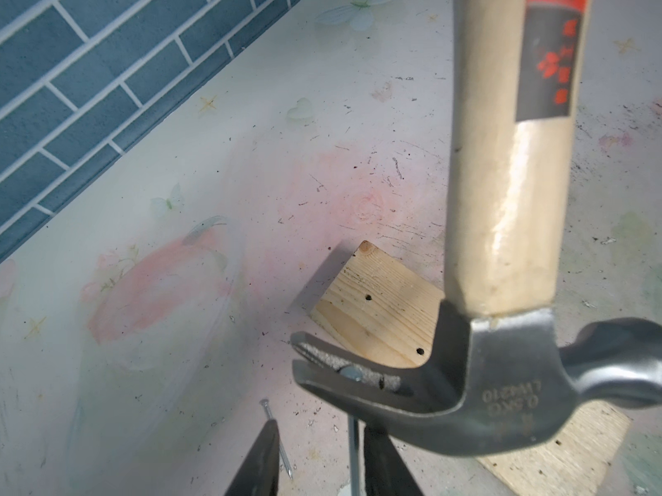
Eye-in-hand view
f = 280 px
Q1. Where along the depth axis is the spot at pixel (135, 113), counting from the camera in centimeters?
A1. 38.6 centimetres

Q2. What's the distance from my viewpoint to the spot at pixel (356, 293) in centimeters?
A2. 22.1 centimetres

Q3. The spot at pixel (387, 116) vs the spot at pixel (540, 138): is the first one farther from the camera?
A3. Yes

Q4. How much farther from the viewer is the spot at pixel (104, 158) than the spot at pixel (483, 188) in centimeters?
A4. 30.5 centimetres

Q5. Looking at this photo, what's the depth of the spot at pixel (80, 194) in centimeters?
A5. 36.6 centimetres

Q6. What is the direct line distance between the spot at pixel (483, 188) and the spot at pixel (356, 293) in centimeters?
A6. 15.6 centimetres

